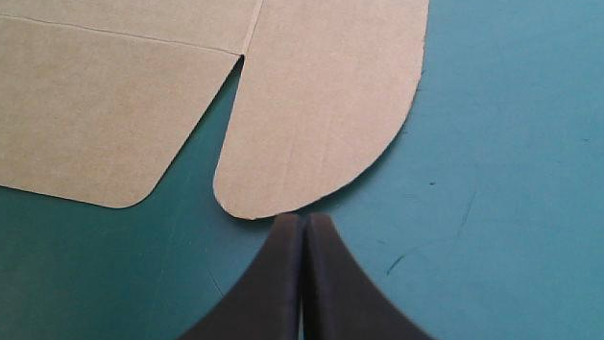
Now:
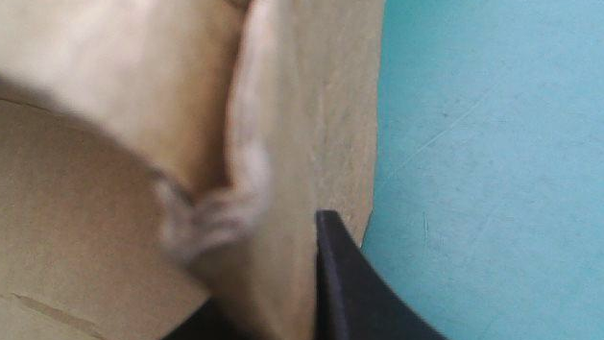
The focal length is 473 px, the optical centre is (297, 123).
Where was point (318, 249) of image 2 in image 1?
on the gripper
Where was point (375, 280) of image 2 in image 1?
on the gripper
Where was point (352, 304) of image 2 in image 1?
on the gripper
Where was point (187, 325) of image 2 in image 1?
on the gripper
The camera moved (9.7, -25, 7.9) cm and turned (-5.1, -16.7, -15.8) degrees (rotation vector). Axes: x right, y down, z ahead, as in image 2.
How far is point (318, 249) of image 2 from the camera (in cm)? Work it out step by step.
Match in image 1: it moves with the camera, so can't triangulate
Depth ≈ 9.9 cm
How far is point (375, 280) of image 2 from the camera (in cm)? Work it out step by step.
Match in image 1: it moves with the camera, so can't triangulate
Depth ≈ 8.8 cm
